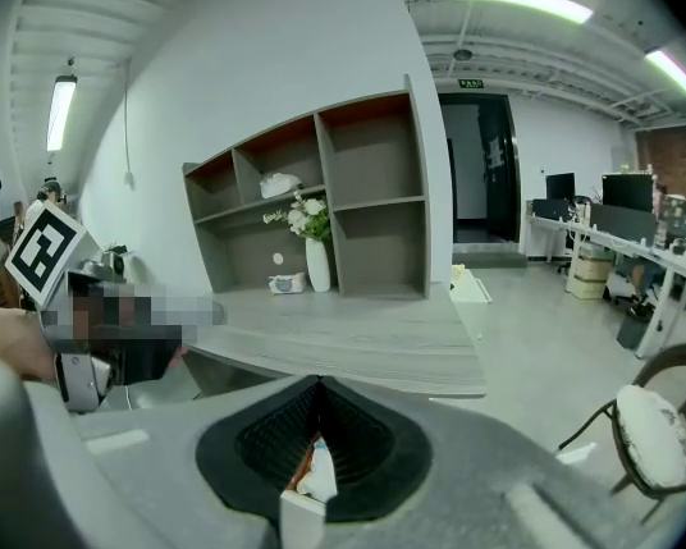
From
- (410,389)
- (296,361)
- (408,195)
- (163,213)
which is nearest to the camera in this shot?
(410,389)

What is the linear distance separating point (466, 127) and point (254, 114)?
4.23 m

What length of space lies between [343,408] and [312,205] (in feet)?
1.72

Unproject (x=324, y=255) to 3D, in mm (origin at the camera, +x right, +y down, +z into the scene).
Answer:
(-62, -65, 644)

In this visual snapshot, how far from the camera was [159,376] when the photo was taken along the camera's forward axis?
12.2 centimetres

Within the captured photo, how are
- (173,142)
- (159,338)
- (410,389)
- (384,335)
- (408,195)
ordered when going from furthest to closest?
1. (173,142)
2. (408,195)
3. (384,335)
4. (410,389)
5. (159,338)

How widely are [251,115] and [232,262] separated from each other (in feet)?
2.13

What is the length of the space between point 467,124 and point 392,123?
161.14 inches

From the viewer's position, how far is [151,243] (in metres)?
1.03

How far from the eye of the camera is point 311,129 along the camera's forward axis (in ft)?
1.74

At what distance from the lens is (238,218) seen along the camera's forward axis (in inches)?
29.44

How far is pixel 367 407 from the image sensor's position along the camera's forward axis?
0.231ft

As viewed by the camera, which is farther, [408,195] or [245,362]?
[408,195]

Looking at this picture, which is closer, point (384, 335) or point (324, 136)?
point (384, 335)

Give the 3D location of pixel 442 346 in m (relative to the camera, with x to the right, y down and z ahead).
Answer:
(0.194, 0.136, 0.343)

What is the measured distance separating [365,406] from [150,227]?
169.1 centimetres

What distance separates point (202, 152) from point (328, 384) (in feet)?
3.52

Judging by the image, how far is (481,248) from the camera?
274.6 cm

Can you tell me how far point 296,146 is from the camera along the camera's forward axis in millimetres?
590

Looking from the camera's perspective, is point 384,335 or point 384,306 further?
point 384,306

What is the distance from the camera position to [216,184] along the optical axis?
0.72 metres

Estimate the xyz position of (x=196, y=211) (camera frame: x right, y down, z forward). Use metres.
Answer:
(-0.627, -0.281, 0.688)

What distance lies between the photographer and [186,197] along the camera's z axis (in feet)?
2.64
